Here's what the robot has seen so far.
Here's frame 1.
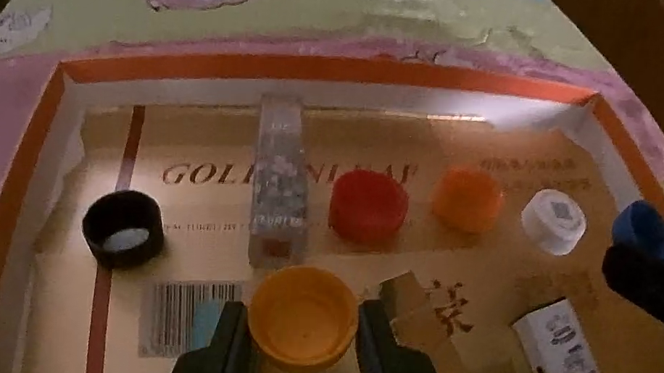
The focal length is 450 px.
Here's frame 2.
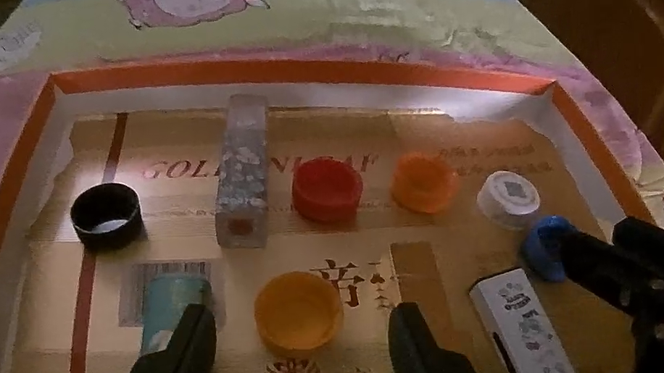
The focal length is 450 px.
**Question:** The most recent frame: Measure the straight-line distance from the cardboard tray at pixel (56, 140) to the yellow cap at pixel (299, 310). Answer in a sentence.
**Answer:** The estimated distance from the yellow cap at pixel (299, 310) to the cardboard tray at pixel (56, 140) is 6 in.

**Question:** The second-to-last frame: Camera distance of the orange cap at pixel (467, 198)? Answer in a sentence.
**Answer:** The orange cap at pixel (467, 198) sits 7 in from the camera.

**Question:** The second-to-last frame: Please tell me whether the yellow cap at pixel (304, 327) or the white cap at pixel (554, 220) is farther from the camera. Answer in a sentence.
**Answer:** Seen from the camera, of the yellow cap at pixel (304, 327) and the white cap at pixel (554, 220) the further one is the white cap.

